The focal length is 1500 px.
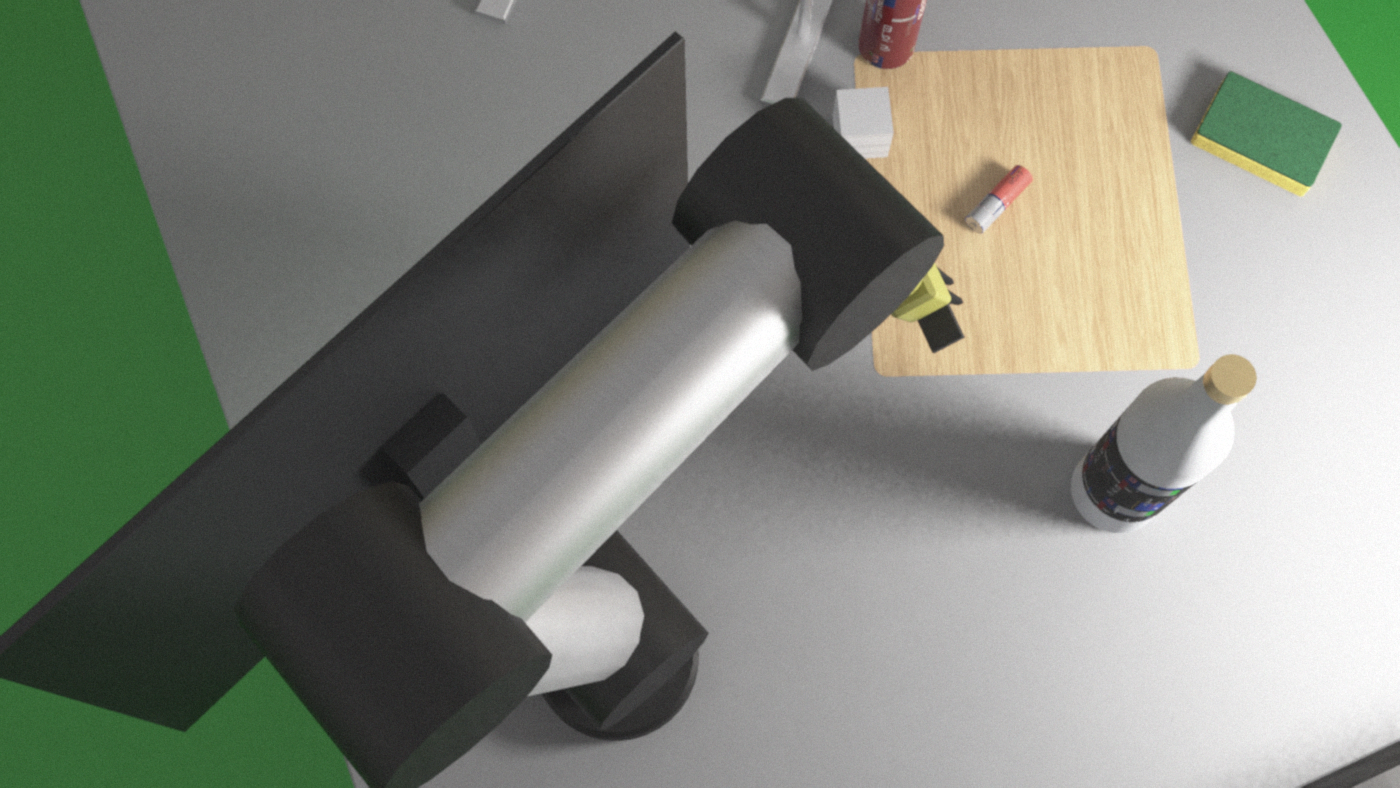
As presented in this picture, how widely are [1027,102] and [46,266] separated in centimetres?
135.2

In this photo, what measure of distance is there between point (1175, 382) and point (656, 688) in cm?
43.7

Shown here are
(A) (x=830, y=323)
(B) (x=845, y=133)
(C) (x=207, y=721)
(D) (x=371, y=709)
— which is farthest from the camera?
(C) (x=207, y=721)

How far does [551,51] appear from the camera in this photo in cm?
141.1

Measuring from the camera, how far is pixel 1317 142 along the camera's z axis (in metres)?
1.350

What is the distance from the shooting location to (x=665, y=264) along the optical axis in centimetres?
119.0

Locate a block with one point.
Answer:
(864, 120)

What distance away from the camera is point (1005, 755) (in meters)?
1.209

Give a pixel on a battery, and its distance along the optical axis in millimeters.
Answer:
(999, 199), 1339 millimeters

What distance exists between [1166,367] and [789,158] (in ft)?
2.123

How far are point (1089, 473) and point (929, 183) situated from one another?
0.316 metres

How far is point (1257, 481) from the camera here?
1.279 metres

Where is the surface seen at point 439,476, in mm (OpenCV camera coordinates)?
(-182, 58, 1048)

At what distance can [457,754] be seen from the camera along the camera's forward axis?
0.729 m

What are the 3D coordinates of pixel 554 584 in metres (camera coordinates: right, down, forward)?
(-0.070, 0.092, 0.722)

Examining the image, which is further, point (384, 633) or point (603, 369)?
point (603, 369)

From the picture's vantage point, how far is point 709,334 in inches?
29.59

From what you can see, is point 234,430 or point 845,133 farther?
point 845,133

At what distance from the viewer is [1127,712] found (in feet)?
3.999
